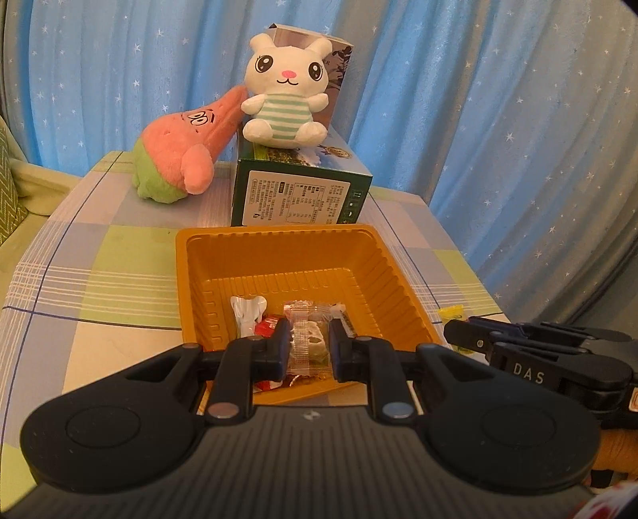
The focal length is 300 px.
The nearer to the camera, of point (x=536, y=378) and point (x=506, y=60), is point (x=536, y=378).
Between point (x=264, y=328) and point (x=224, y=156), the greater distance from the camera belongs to point (x=224, y=156).
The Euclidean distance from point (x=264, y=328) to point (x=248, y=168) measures 218 mm.
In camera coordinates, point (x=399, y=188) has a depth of 797 mm.
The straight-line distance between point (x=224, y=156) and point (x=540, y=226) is 1027 mm.
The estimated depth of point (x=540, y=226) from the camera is 817 mm.
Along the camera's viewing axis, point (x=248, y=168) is 389 mm out.
